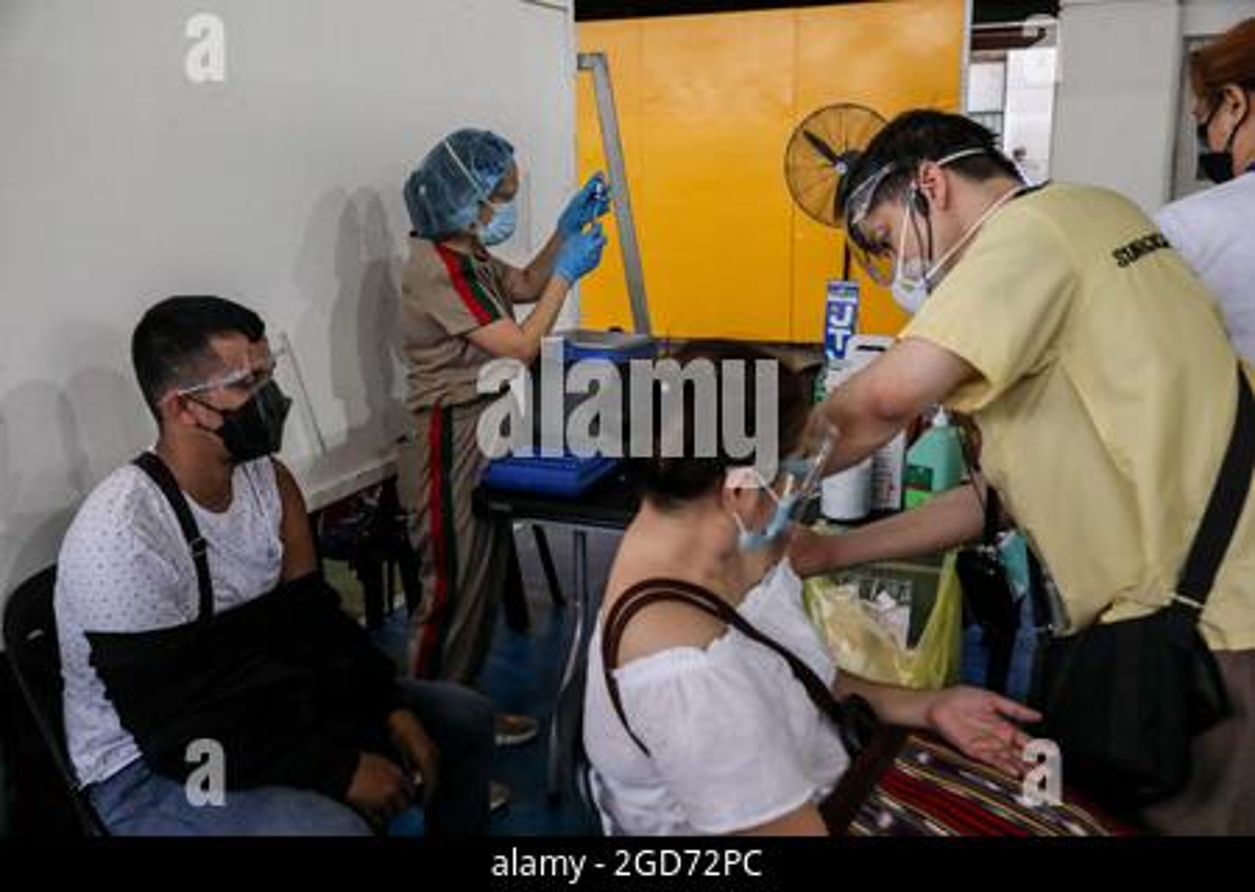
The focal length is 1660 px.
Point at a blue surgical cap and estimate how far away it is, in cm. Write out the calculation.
Position in the image: (455, 182)
Opposite edges: (414, 227), (497, 137)
Apparent size = sqrt((497 - 414)^2 + (227 - 137)^2) = 122 px
True size ≈ 21.2 cm
Distance = focal length * true size / apparent size = 1660 * 21.2 / 122 = 288.5 cm
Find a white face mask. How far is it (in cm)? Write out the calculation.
Position in the image: (918, 268)
Opposite edges: (893, 299), (1019, 185)
Apparent size = sqrt((1019 - 893)^2 + (299 - 185)^2) = 170 px
True size ≈ 20.4 cm
Distance = focal length * true size / apparent size = 1660 * 20.4 / 170 = 199.2 cm
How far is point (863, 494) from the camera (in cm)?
265.8
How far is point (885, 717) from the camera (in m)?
2.02
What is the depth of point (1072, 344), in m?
1.79
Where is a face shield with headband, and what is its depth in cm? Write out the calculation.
Position in the image: (916, 221)
Opposite edges: (868, 274), (988, 151)
Apparent size = sqrt((988 - 868)^2 + (274 - 151)^2) = 172 px
True size ≈ 20.8 cm
Distance = focal length * true size / apparent size = 1660 * 20.8 / 172 = 200.7 cm
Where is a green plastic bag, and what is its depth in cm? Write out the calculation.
Position in the image: (882, 636)
Opposite edges: (804, 597), (960, 639)
Apparent size = sqrt((960 - 804)^2 + (639 - 597)^2) = 162 px
True size ≈ 24.5 cm
Distance = focal length * true size / apparent size = 1660 * 24.5 / 162 = 251.0 cm
